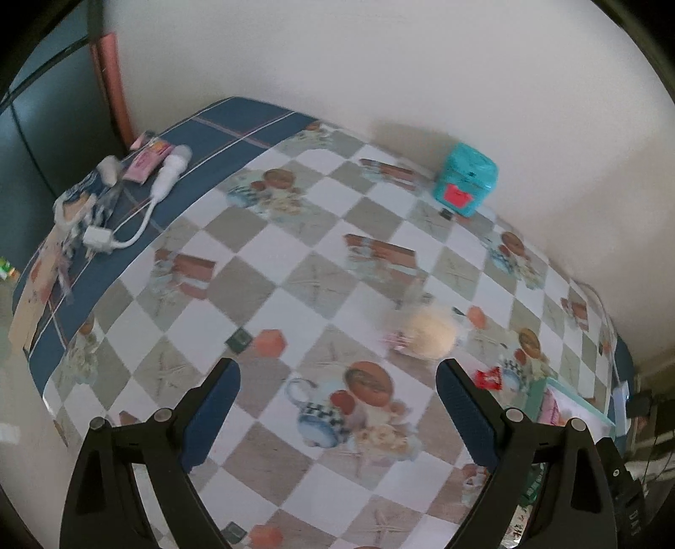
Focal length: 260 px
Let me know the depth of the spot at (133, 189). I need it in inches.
Roughly 12.2 in
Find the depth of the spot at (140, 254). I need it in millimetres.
Roughly 264 mm
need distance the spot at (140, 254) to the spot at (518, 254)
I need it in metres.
Roughly 0.571 m
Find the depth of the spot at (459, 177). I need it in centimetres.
Roughly 31.3 cm
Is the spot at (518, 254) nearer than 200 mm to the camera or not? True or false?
False
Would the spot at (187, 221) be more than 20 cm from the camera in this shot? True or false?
True
